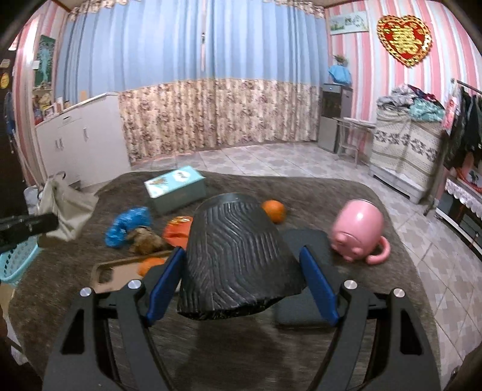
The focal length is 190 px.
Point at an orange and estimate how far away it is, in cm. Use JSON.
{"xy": [275, 209], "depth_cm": 30.6}
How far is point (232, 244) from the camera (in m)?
0.098
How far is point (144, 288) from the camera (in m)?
0.067
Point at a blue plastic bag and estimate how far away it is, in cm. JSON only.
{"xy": [136, 217], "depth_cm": 26.4}
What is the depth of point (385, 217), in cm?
29.3
